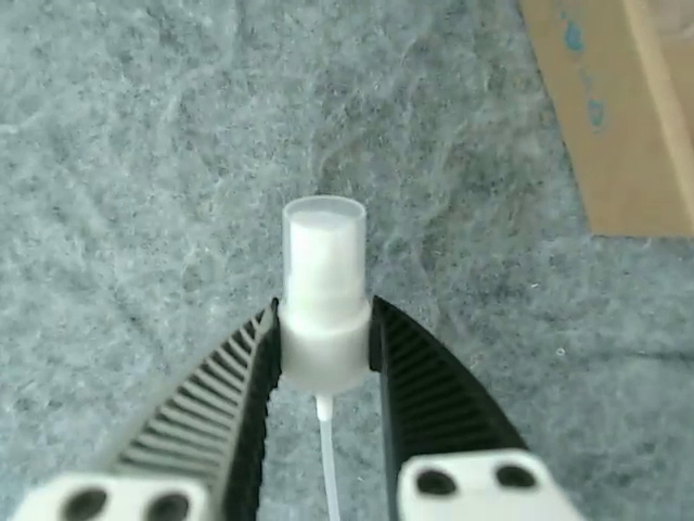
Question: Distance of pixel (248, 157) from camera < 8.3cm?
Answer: No

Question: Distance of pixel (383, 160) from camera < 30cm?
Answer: Yes

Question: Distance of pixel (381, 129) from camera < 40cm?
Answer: Yes

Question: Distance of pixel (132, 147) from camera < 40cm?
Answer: Yes

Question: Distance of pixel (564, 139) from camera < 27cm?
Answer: Yes

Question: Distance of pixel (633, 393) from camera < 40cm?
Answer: Yes

